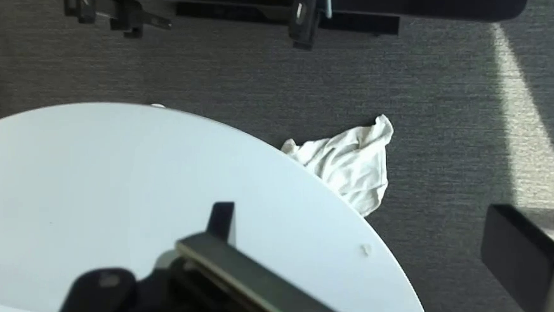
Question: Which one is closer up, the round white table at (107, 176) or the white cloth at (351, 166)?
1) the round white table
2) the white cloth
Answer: 1)

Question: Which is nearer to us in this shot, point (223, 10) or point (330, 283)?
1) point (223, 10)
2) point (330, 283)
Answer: 2)

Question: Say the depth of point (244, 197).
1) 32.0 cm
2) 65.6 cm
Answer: 2)

